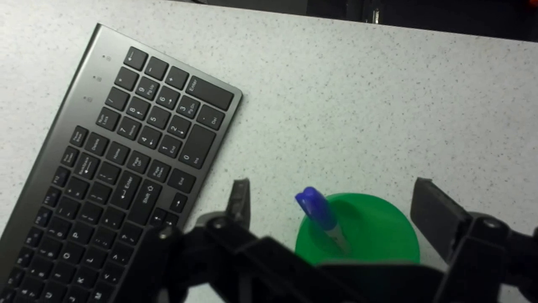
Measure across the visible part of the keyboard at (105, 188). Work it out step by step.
True size ≈ 14.0 cm
Opposite edges: (37, 157), (184, 224)
Apparent size = √((184 − 37)² + (224 − 157)²) = 162 px
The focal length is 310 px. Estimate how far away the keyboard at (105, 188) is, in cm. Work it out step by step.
Distance = focal length × true size / apparent size = 310 × 14.0 / 162 = 26.8 cm
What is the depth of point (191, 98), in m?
0.268
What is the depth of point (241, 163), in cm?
27.9
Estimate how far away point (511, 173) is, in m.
0.270
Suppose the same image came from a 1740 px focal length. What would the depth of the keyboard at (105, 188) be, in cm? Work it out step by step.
Distance = focal length × true size / apparent size = 1740 × 14.0 / 162 = 150.4 cm
